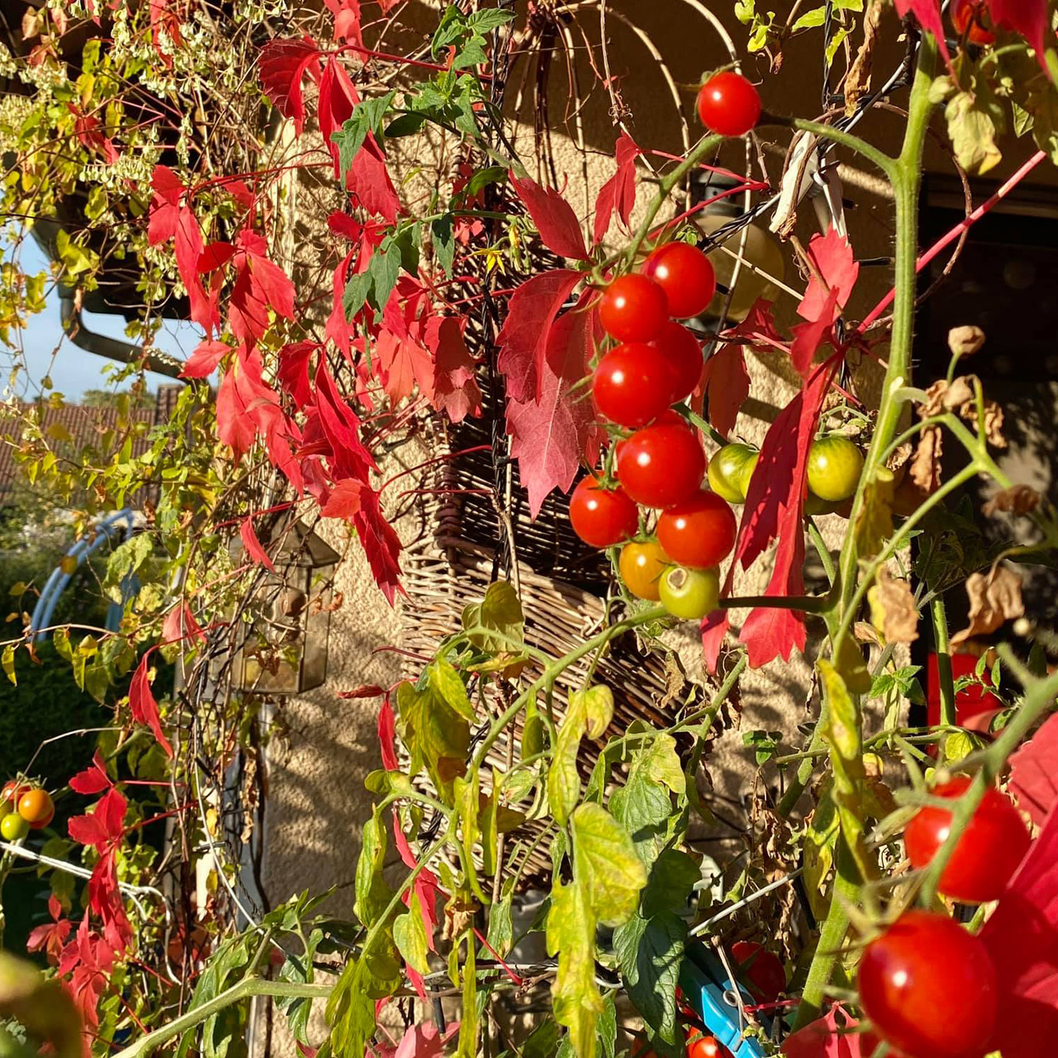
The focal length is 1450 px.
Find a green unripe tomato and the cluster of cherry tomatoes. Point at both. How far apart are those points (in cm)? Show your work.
Green unripe tomato: pixel (690, 591), depth ≈ 49.5 cm
Cluster of cherry tomatoes: pixel (674, 442), depth ≈ 49.5 cm
Offset in the image plane ≈ 5.1 cm
Depth offset = 49.5 - 49.5 = 0.0 cm
Straight-line distance = sqrt(offset in the image plane^2 + depth offset^2) = sqrt(5.1^2 + 0.0^2) = 5.1 cm
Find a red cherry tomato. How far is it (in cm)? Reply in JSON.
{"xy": [973, 846], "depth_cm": 39.2}
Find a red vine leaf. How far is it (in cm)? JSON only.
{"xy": [781, 521], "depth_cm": 52.4}
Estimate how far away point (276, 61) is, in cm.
74.9
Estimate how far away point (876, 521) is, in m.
0.44
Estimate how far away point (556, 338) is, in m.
0.59
